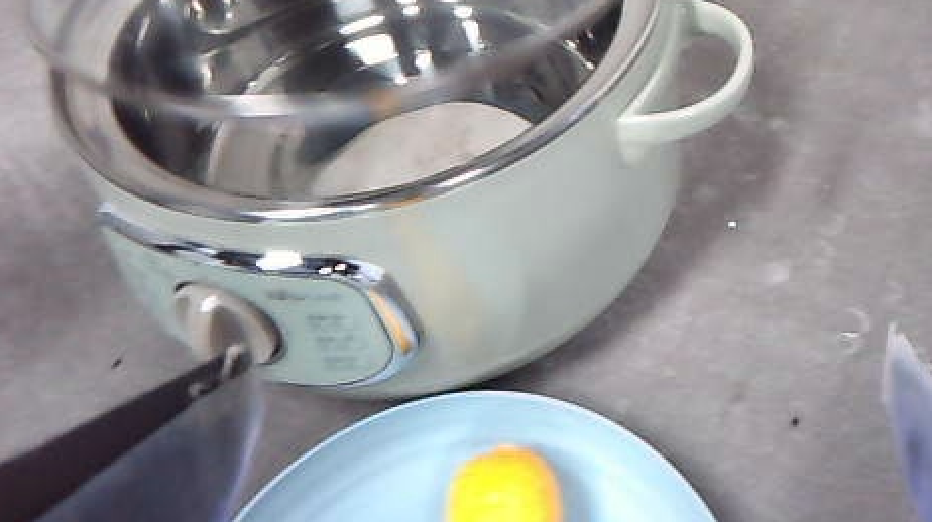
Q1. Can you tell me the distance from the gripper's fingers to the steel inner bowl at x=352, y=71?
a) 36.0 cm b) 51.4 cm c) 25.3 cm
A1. a

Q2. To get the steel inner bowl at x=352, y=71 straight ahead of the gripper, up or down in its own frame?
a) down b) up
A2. a

